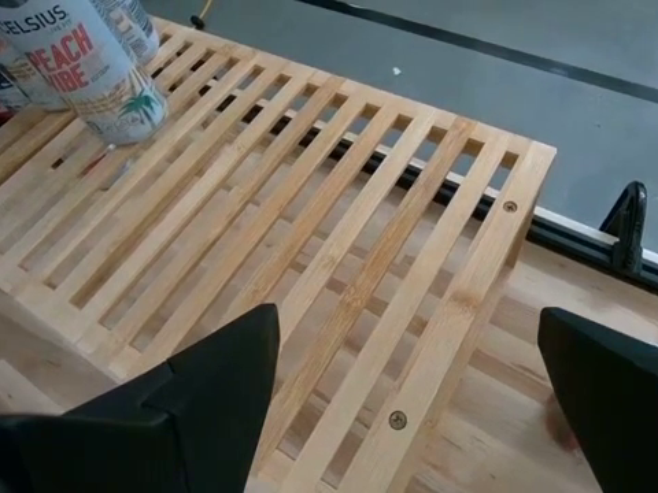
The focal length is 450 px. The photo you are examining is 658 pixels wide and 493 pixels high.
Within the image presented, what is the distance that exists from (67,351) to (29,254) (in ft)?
0.636

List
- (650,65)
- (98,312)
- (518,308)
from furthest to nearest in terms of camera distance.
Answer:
(650,65)
(518,308)
(98,312)

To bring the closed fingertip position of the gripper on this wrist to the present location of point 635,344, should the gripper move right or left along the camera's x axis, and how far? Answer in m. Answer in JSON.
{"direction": "right", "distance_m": 0.034}

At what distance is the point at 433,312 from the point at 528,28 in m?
2.011

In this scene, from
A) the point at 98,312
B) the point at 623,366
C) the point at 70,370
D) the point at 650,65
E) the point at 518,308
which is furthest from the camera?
the point at 650,65

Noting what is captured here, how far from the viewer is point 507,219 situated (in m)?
0.257

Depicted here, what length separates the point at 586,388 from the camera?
82 mm

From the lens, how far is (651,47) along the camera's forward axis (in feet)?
5.358

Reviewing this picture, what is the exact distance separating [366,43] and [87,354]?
196.0cm

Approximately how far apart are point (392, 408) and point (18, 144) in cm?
35.2

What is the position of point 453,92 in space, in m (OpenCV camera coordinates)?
(0.492, -0.609, 1.711)

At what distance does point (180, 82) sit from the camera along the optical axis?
390 millimetres

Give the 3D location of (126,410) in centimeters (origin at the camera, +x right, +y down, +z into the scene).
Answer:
(-2.6, 2.2, 6.2)

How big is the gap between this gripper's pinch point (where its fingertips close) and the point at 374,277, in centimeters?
14.8

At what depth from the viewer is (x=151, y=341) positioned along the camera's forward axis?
27.6cm

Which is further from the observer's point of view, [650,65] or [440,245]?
[650,65]

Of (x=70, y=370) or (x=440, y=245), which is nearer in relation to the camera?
(x=440, y=245)

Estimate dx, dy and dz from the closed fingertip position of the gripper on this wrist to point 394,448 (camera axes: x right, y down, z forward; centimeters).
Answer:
(0.8, 7.8, 10.2)

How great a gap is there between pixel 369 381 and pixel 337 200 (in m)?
0.129

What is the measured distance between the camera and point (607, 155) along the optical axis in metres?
1.432

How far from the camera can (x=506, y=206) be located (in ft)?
0.865

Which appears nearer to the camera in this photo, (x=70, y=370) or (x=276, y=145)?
(x=276, y=145)

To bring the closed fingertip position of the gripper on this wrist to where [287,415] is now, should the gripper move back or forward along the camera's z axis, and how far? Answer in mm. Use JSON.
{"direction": "forward", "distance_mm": 120}

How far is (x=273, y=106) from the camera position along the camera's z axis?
34.6 cm

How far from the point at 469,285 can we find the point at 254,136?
7.46 inches

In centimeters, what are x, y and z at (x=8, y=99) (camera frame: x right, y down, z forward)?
(-29.7, -13.8, 44.8)

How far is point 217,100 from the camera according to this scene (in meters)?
0.358
